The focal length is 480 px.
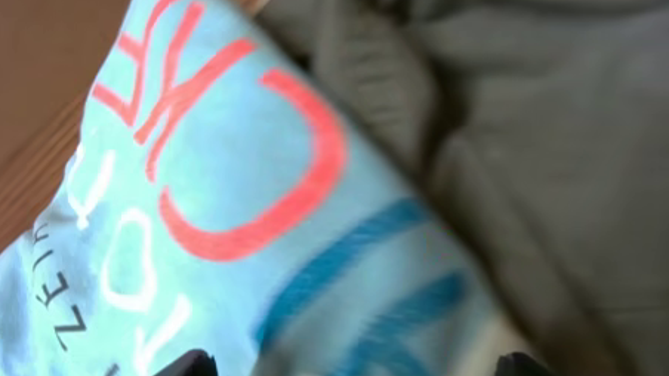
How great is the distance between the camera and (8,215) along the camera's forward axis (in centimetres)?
39.5

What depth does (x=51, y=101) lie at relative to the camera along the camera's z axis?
35.6cm

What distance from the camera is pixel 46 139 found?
1.236ft

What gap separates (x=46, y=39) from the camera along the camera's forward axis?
30.4cm
